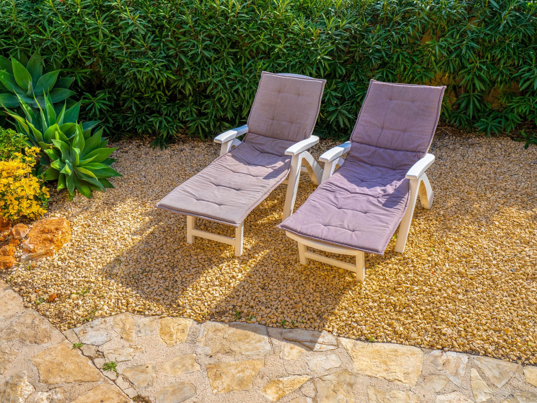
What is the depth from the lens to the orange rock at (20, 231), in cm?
343.8
